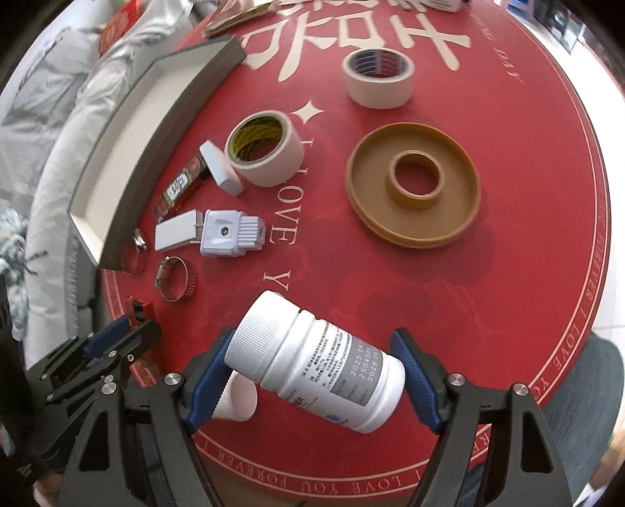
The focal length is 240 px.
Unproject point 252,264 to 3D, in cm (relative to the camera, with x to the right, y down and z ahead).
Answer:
(-4.3, -0.1, 15.9)

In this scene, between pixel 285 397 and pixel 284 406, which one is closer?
pixel 285 397

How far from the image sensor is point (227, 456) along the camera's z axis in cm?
14.8

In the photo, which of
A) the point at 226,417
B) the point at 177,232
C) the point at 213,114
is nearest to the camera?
the point at 226,417

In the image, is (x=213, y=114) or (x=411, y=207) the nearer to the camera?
(x=411, y=207)

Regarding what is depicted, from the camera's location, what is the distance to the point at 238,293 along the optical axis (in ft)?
0.522

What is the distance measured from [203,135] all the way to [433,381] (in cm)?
25.3

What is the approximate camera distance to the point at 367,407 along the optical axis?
7.5 cm

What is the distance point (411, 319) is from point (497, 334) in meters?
0.062

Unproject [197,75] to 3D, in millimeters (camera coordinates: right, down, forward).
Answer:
(-118, -192, 162)

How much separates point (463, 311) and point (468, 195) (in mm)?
72

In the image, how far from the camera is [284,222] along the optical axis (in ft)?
0.514

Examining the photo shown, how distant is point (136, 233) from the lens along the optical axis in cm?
18.1

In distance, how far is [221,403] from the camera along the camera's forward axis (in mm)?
116

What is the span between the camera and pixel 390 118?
5.82 inches

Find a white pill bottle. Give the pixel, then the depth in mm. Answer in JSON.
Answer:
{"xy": [316, 363], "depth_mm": 78}

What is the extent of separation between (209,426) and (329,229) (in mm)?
184

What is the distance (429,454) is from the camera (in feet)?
0.376
